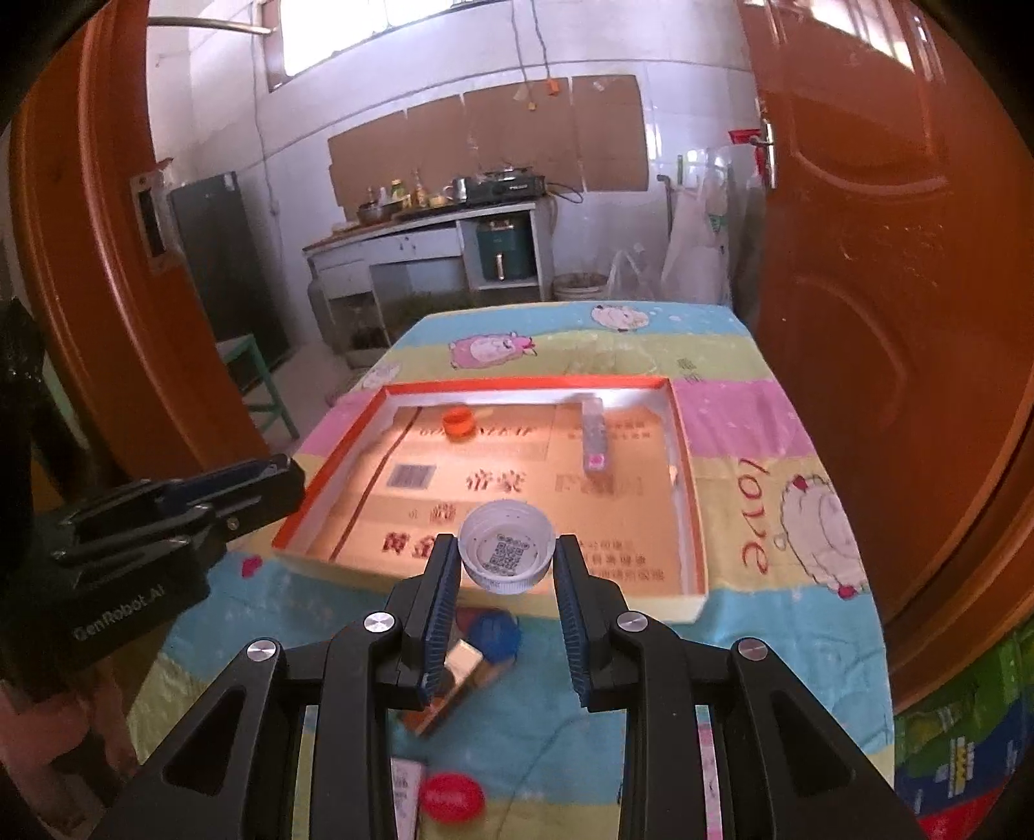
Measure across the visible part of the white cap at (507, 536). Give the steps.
Physical span ~ 3.0 cm
Opposite edges: (496, 593), (515, 500)
Apparent span = sqrt((515 - 496)**2 + (593 - 500)**2) = 95 px
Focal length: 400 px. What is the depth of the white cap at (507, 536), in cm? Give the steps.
Distance = focal length * physical span / apparent span = 400 * 3.0 / 95 = 12.6 cm
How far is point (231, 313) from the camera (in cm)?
205.7
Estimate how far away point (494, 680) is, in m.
0.20
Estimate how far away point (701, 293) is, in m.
1.24
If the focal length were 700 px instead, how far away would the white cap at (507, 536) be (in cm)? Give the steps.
Distance = focal length * physical span / apparent span = 700 * 3.0 / 95 = 22.1 cm
